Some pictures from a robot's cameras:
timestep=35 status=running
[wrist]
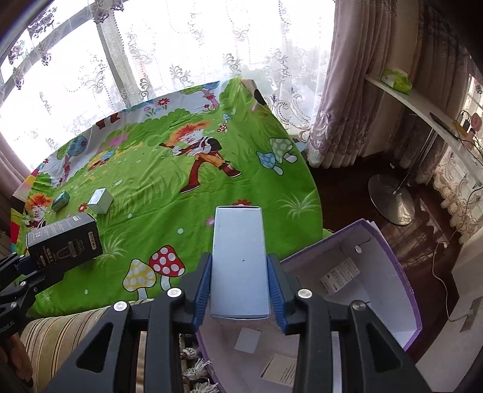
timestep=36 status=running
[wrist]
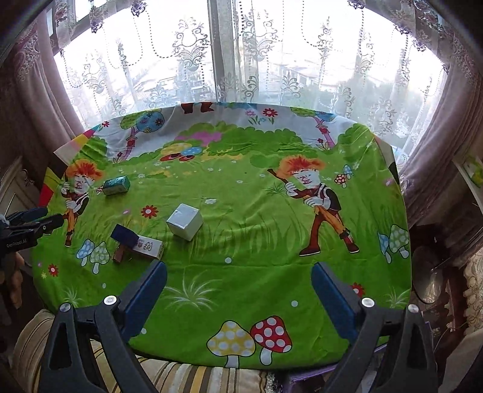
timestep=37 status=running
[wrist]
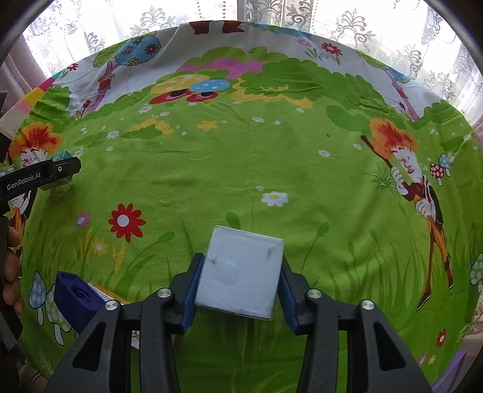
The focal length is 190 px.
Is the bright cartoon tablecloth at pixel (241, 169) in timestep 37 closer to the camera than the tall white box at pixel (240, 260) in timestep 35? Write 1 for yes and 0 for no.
0
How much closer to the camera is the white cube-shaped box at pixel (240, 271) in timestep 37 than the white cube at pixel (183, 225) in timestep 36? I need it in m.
0.187 m
